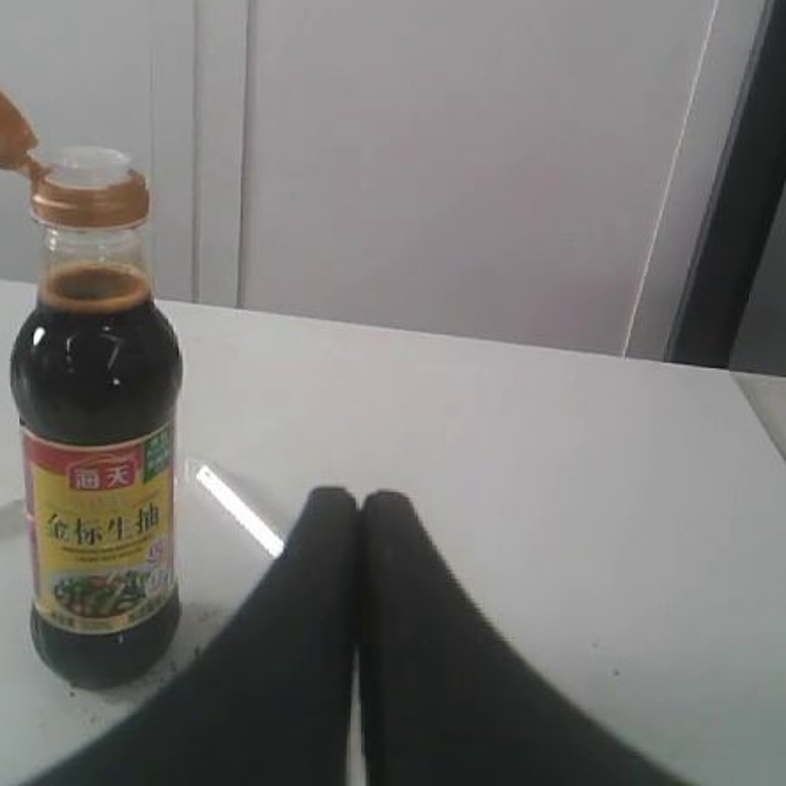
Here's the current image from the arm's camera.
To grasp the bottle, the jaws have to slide left.
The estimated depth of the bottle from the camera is 32.8 cm.
